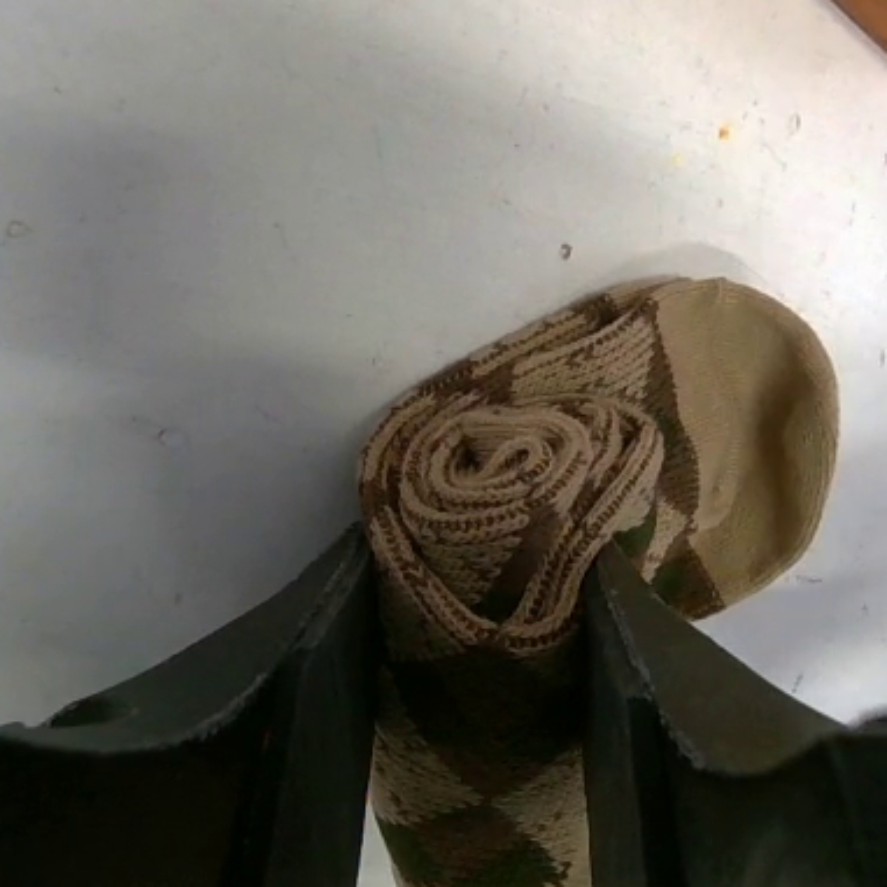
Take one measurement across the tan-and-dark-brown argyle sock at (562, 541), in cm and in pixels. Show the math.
Physical size: about 11.6 cm
Edge pixels: (395, 873), (695, 281)
Size in the image = sqrt((695 - 395)^2 + (873 - 281)^2) = 664 px
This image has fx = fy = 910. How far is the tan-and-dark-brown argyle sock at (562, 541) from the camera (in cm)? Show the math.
Distance from the camera = focal length * physical size / size in the image = 910 * 11.6 / 664 = 15.9 cm
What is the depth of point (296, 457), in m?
0.146
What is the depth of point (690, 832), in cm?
5.8
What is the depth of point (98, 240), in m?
0.118
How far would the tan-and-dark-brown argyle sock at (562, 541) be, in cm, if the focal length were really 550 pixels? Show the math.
Distance from the camera = focal length * physical size / size in the image = 550 * 11.6 / 664 = 9.6 cm
